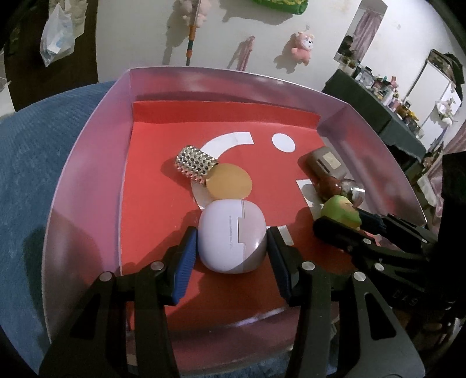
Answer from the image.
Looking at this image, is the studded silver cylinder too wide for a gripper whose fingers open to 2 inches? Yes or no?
No.
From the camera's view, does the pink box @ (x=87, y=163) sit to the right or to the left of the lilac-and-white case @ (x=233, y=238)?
Left.
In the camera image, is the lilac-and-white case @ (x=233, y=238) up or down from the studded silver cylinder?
Down.
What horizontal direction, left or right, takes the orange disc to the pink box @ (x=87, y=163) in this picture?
Left.
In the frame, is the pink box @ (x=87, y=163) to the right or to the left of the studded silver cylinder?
Left.
